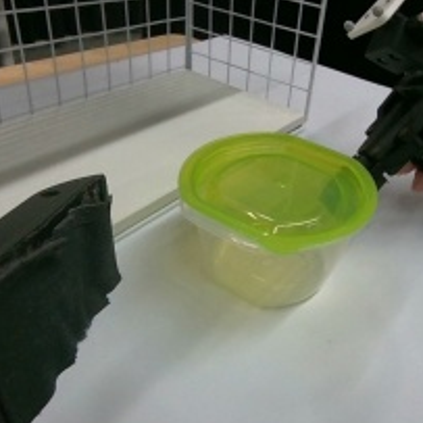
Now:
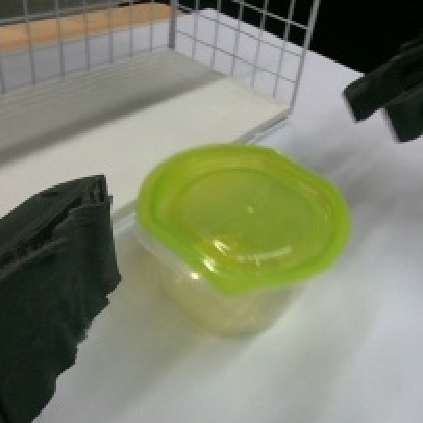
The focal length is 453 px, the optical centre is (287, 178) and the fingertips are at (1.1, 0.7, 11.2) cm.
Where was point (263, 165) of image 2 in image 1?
[288, 150]
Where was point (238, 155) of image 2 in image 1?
[264, 142]
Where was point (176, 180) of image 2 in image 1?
[210, 166]
